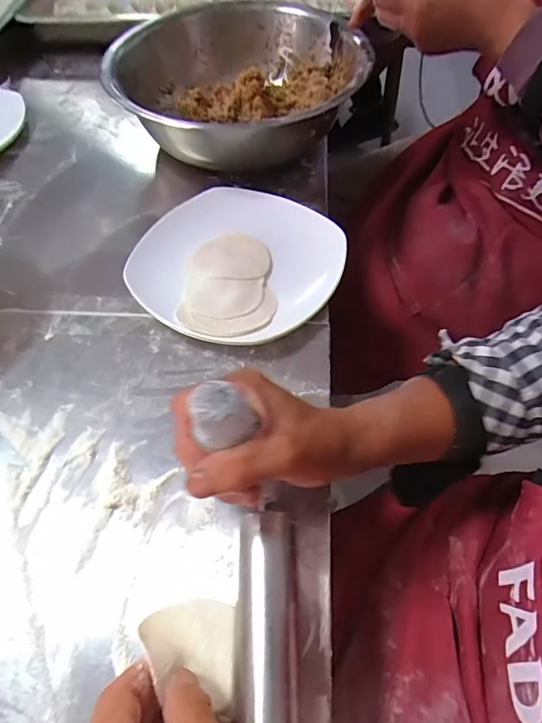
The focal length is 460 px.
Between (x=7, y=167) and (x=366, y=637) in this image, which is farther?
(x=7, y=167)

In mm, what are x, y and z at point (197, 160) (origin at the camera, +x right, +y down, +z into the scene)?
(-80, -217, 507)

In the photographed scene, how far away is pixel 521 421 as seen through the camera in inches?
11.18

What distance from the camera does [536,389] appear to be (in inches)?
11.03

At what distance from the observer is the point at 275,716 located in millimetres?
220

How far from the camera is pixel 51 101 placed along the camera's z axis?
0.617 meters

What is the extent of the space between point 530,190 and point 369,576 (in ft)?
1.432

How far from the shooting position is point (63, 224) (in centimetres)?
48.6

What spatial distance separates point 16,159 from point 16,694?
1.766 feet

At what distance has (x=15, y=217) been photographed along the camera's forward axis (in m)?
0.492

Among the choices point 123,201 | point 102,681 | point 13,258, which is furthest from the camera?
point 123,201

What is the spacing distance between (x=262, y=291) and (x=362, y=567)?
0.242 m

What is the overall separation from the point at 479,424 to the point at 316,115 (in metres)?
0.332

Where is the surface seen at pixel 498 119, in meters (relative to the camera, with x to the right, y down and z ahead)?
(0.251, -0.266, 0.518)

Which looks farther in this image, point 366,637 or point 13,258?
point 13,258

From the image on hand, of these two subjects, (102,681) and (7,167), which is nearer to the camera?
(102,681)

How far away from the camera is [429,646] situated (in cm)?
31.1

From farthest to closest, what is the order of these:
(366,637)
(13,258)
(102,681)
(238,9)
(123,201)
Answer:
(238,9)
(123,201)
(13,258)
(366,637)
(102,681)

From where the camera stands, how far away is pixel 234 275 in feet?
1.336

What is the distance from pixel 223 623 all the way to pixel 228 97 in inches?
19.74

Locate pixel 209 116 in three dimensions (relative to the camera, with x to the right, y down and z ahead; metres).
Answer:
(-0.068, -0.271, 0.520)

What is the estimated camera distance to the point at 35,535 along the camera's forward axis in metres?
0.302

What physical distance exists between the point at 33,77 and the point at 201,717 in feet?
2.588
